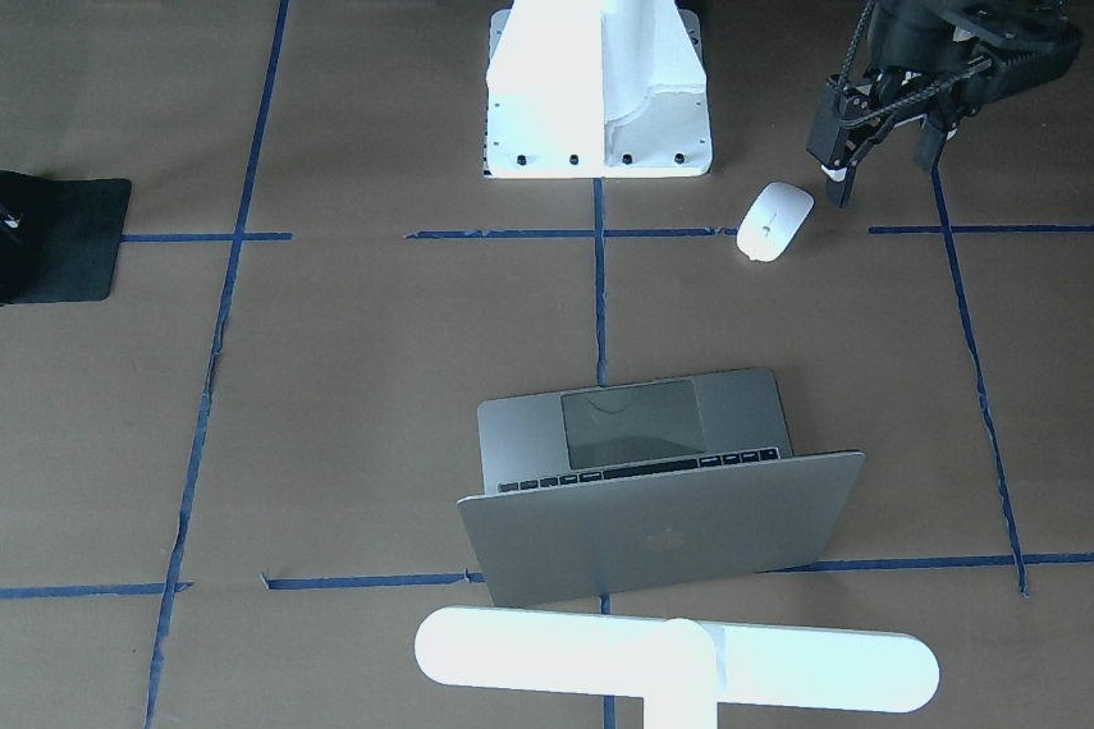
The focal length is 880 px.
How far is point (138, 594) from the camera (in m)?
0.810
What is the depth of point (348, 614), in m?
0.811
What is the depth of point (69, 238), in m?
0.963
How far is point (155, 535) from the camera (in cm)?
83.6
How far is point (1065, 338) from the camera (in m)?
0.967
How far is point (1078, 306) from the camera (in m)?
0.983
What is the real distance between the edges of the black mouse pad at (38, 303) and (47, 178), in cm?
16.1
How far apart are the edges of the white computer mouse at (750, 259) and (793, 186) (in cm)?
10.8
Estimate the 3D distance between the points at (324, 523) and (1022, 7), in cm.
70.9
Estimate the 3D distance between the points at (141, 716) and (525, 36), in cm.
78.8
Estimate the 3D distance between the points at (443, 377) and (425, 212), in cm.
22.0
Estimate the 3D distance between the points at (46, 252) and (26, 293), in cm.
5.6
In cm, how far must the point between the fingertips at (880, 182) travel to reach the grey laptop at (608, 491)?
32.8
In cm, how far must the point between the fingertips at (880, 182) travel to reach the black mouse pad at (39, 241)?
88.5
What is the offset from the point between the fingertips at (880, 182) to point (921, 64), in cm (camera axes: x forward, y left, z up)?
-11.9, 0.2, 3.9
